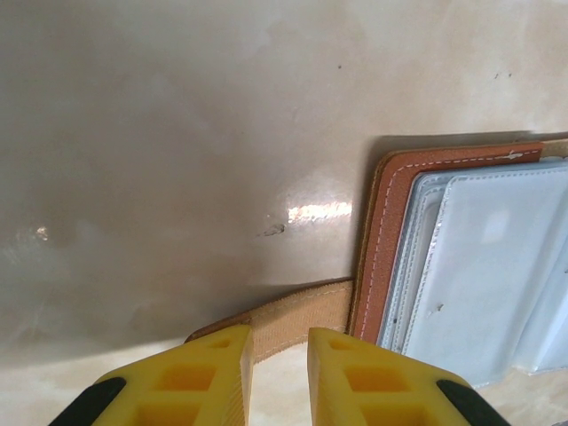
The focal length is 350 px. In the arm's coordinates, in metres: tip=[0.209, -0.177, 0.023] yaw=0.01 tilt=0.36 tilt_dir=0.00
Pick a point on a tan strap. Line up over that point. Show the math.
Tan strap: pixel (297, 314)
Spot straight below the gripper: (267, 315)
Error right in the picture ~ 0.010 m
Error up in the picture ~ -0.002 m
Picture right, in the arm's axes = (cos(yaw), sin(yaw)) = (cos(0.01), sin(0.01)) = (1.000, 0.010)
Picture up, in the arm's axes = (-sin(yaw), cos(yaw)) = (-0.010, 1.000)
Move = error right * picture right + error up * picture up = 0.010 * (1.000, 0.010) + (-0.002) * (-0.010, 1.000) = (0.010, -0.002) m
Goal = tip + move = (0.209, -0.177) + (0.010, -0.002) = (0.219, -0.179) m
Length of the move = sqrt(0.010**2 + (-0.002)**2) = 0.010 m
Lined up to begin with (within 0.02 m)? 0.010 < 0.02, so yes
